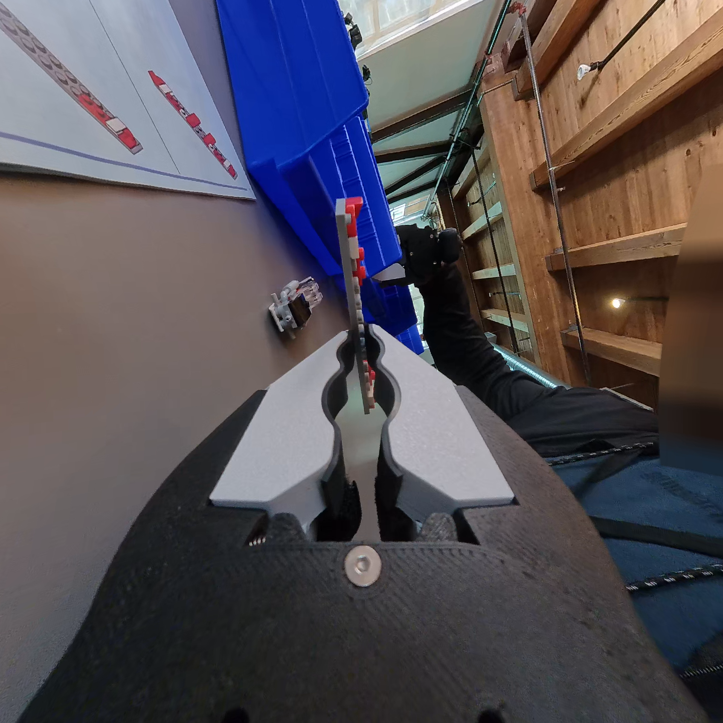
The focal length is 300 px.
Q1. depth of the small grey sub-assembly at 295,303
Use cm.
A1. 19.4 cm, roughly.

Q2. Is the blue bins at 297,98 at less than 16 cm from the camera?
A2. No.

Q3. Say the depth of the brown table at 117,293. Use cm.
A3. Estimated at 9.8 cm.

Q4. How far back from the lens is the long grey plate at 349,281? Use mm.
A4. 118 mm or so.

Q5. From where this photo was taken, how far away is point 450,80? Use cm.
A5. The camera is 436.5 cm from point 450,80.

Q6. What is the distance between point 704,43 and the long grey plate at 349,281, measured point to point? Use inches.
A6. About 137.4 in, straight-line.

